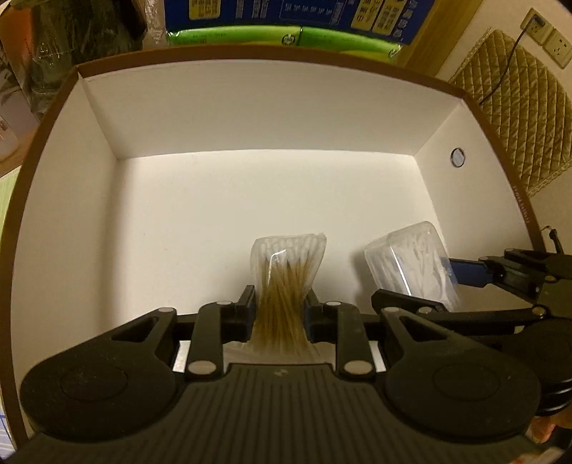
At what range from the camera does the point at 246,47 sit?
0.488ft

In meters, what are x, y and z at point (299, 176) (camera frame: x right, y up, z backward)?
(0.017, 0.049, -0.250)

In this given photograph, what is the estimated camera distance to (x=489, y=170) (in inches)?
7.30

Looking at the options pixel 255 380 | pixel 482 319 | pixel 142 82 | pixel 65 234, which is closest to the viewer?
pixel 255 380

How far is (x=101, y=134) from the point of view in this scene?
0.181m

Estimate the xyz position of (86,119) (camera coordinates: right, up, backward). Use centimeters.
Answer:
(-14.9, 8.3, -15.1)

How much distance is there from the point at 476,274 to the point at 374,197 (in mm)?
133

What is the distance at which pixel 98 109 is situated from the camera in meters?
0.161

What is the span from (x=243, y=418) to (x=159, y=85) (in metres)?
0.201

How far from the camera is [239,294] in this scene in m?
0.198

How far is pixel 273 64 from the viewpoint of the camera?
163 mm

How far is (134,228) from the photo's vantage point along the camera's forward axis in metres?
0.203

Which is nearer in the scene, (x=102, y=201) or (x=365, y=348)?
(x=365, y=348)

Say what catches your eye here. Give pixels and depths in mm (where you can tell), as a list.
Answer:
- brown-rimmed cardboard box (250, 106): 199 mm
- case (410, 264): 159 mm
- quilted cover (518, 118)

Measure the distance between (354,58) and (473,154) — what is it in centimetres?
14.7

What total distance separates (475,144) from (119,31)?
34.8 cm

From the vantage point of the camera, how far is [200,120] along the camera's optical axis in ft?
0.663

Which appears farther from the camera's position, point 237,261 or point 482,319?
point 237,261
